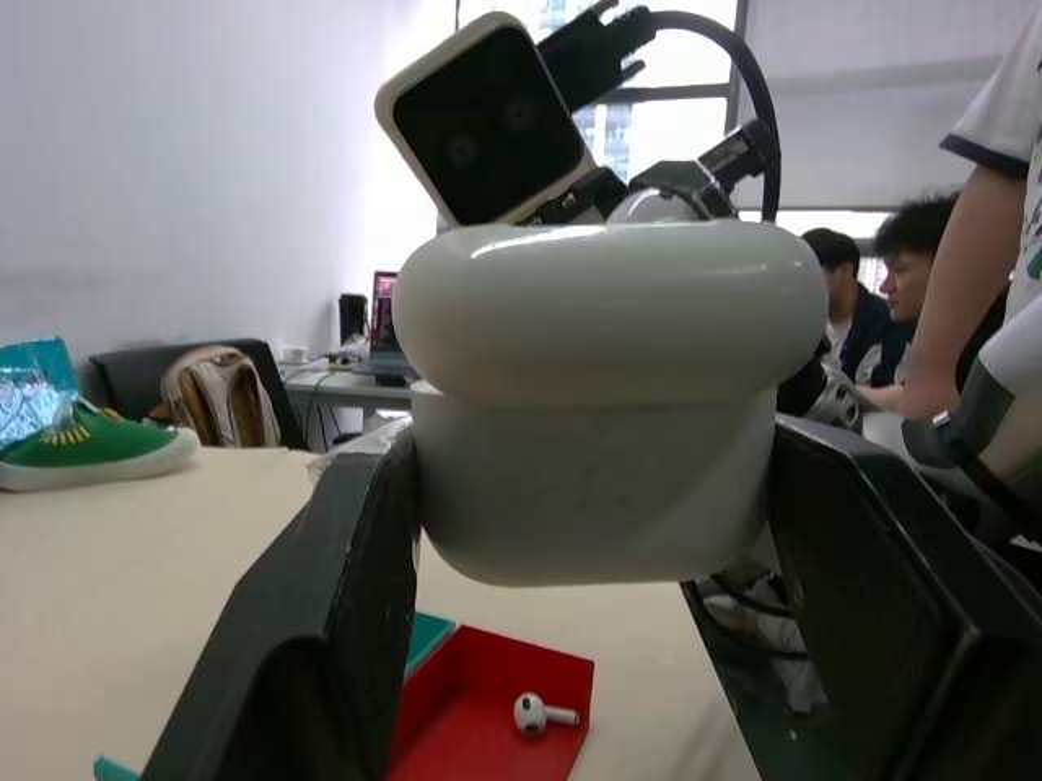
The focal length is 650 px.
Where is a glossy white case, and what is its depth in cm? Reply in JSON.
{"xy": [611, 422], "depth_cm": 8.7}
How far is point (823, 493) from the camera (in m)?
0.081
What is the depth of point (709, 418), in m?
0.087
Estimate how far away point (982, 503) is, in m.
0.257
